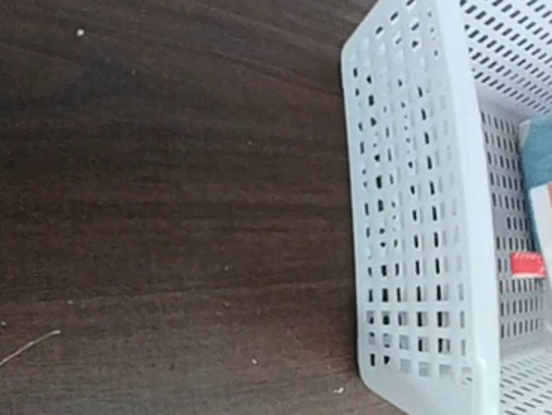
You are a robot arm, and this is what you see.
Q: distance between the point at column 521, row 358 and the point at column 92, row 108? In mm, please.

331 mm

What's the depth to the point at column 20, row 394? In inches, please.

6.3 in

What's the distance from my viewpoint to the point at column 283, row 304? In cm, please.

23.4 cm

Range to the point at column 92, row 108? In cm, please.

19.6 cm

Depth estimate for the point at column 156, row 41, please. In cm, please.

21.8 cm

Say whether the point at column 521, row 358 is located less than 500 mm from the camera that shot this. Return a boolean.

true

